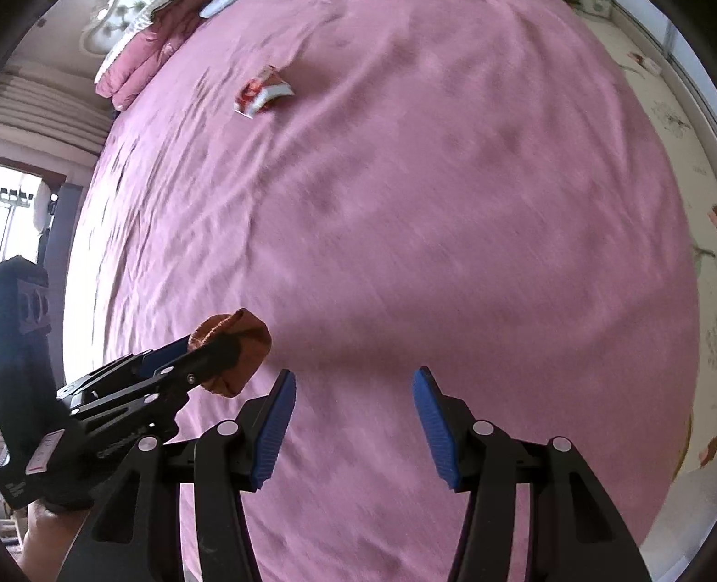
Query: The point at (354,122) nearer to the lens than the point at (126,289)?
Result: yep
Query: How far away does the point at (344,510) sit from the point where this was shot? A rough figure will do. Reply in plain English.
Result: It's roughly 16 cm from the lens.
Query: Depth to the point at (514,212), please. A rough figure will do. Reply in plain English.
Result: The depth is 15 cm.
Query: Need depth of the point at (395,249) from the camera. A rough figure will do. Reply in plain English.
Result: Approximately 18 cm.
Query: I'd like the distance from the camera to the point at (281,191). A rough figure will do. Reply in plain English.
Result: The depth is 22 cm.
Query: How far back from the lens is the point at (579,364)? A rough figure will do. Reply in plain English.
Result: Depth: 12 cm.
